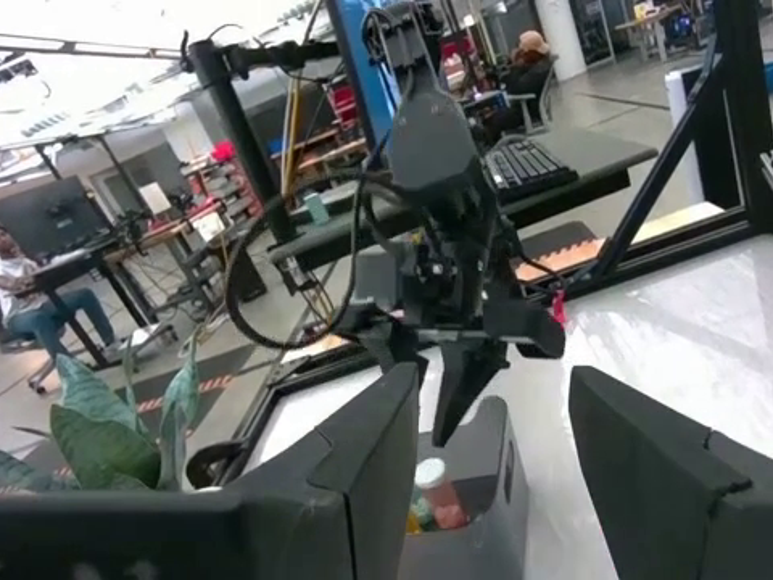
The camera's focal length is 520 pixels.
The pinkish medicine bottle is positioned to the gripper's left.
Along where the gripper points, the separation between its tips and the pinkish medicine bottle is 24 centimetres.
Along where the gripper points, the separation between its tips and the grey bin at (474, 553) is 16 centimetres.
